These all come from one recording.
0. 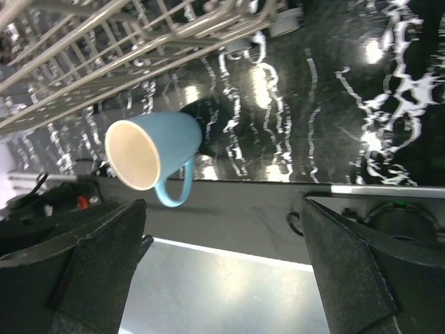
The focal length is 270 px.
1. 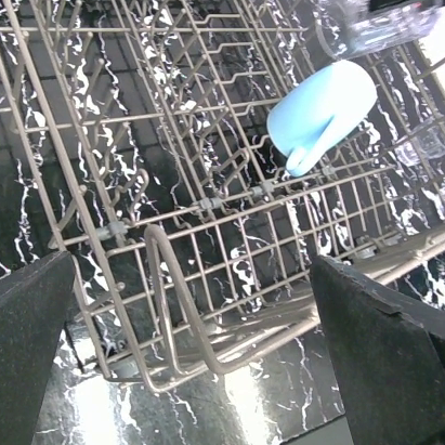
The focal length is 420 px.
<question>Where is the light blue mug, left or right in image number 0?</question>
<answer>left</answer>
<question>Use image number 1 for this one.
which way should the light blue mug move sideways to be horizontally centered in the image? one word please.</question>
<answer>left</answer>
